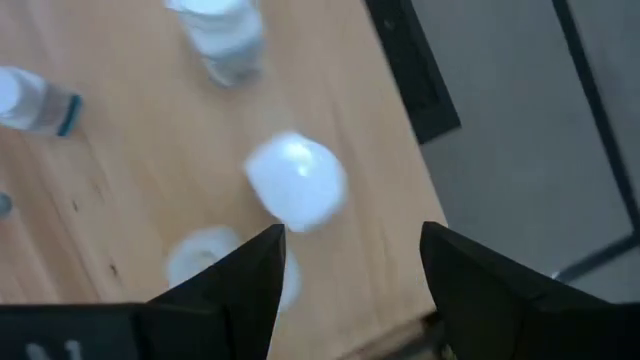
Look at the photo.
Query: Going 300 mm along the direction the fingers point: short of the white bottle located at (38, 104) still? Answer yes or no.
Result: No.
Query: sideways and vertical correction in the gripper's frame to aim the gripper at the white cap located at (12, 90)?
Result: The sideways and vertical offset from the gripper's axis to the white cap located at (12, 90) is 25.5 cm to the left and 3.6 cm up.
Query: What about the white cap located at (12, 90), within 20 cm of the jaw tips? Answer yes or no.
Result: No.
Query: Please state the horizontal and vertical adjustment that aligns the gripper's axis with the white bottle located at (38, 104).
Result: You'd move 25.1 cm to the left and 2.3 cm up.
